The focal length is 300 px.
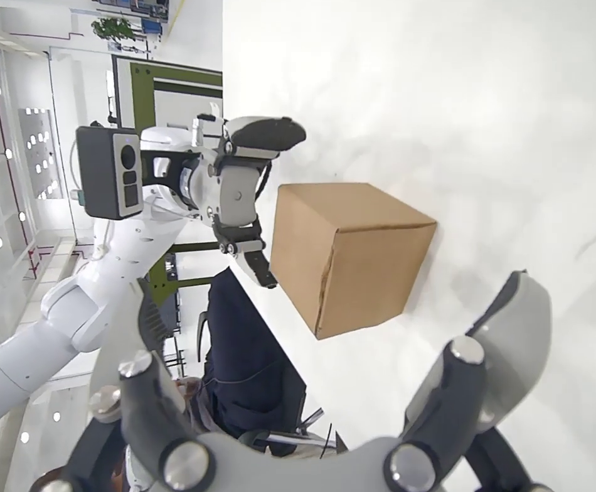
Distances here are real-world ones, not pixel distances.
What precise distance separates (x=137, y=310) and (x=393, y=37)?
9.38 inches

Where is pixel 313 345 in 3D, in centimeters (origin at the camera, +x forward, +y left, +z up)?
(38.9, -1.9, -13.1)

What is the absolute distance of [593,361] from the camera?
120 millimetres

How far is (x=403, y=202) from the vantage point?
220 mm

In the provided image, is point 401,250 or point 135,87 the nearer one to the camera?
point 401,250

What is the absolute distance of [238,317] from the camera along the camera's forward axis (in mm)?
765

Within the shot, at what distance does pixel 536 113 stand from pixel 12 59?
776.2cm

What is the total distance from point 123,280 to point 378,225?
0.423 m

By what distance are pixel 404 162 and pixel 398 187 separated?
19 mm

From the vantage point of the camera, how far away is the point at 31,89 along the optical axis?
5.265 meters

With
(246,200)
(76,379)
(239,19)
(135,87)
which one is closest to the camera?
(246,200)

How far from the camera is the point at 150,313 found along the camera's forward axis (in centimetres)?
10.7

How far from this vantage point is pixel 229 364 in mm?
779

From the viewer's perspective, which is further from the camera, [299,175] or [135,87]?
[135,87]

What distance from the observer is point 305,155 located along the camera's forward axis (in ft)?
1.149

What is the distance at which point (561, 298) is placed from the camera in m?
0.131

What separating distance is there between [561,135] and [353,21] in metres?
0.199

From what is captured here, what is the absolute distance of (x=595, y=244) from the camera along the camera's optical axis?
0.117m

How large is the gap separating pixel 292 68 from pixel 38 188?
7279 millimetres

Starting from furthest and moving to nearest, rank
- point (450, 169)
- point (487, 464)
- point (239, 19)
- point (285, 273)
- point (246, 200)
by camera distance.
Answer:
point (239, 19) > point (246, 200) > point (285, 273) > point (450, 169) > point (487, 464)

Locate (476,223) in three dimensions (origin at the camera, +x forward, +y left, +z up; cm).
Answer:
(16.9, -10.4, 1.4)

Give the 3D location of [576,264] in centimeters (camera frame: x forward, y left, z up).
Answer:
(12.4, -12.8, -0.8)

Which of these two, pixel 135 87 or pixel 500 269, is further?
pixel 135 87
